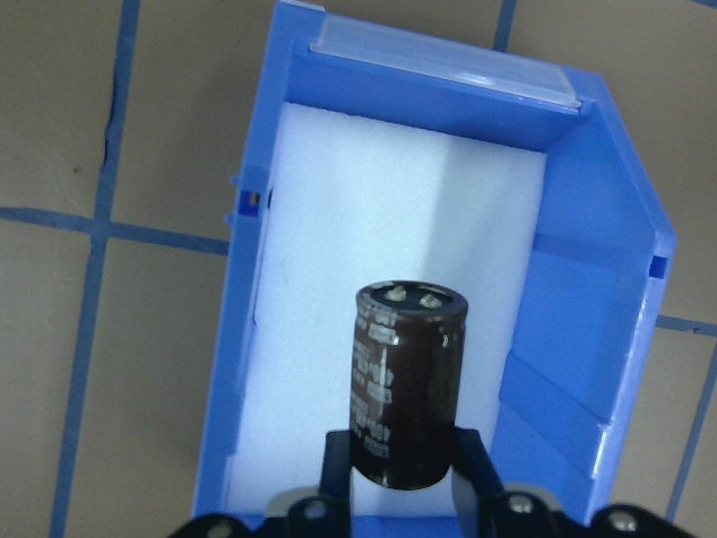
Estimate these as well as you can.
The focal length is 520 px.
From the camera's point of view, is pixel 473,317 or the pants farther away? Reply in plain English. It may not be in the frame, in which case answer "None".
None
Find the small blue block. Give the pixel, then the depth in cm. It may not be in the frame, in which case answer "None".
None
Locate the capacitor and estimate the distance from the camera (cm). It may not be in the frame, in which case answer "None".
404,387, 14.4 cm
